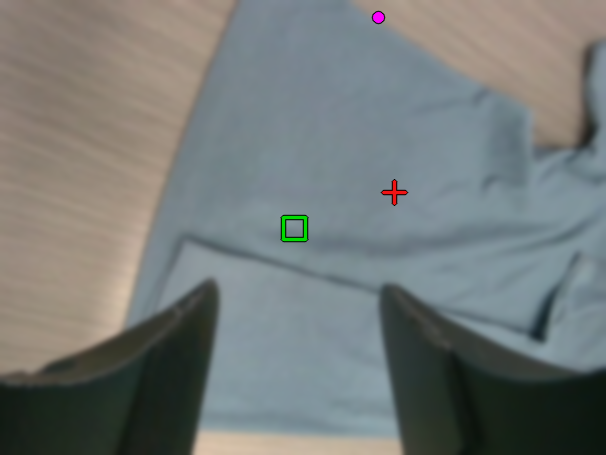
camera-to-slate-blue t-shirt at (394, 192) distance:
34 centimeters
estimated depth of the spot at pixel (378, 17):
31 centimeters
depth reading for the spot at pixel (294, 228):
32 centimeters
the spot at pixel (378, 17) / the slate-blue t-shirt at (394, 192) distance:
13 centimeters
